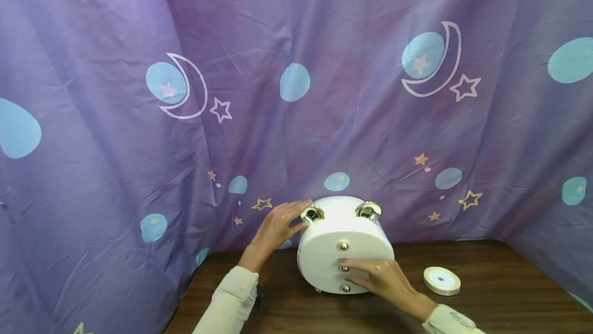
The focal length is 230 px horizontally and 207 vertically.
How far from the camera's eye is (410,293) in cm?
45.3

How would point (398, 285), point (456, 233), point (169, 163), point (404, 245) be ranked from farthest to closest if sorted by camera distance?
point (404, 245) → point (456, 233) → point (169, 163) → point (398, 285)

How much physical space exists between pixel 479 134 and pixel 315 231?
496mm

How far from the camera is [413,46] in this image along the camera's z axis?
0.484 m

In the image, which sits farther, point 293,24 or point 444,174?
point 444,174

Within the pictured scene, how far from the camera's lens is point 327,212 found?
594 mm

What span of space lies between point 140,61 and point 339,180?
1.796 feet

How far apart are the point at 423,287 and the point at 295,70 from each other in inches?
27.39

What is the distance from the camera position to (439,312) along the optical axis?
1.348ft

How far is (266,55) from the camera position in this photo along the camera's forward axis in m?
0.505

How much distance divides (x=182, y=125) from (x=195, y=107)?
2.46 inches

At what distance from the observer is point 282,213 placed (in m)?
0.529

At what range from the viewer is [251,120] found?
0.570 m

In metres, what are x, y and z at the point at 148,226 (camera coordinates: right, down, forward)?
(-0.349, 0.156, 0.529)

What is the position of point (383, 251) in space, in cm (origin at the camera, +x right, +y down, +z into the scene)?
(20.1, 21.7, 53.7)

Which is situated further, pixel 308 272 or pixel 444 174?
pixel 444 174

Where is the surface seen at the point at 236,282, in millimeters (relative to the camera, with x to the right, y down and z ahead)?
(-113, 240, 425)

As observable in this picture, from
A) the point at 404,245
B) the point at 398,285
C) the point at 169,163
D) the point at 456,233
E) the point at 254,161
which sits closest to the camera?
the point at 398,285

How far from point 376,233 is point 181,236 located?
20.90 inches

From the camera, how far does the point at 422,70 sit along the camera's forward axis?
51.0 cm

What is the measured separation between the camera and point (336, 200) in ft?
2.209

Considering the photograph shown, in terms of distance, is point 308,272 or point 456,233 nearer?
point 308,272

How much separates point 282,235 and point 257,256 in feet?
0.251
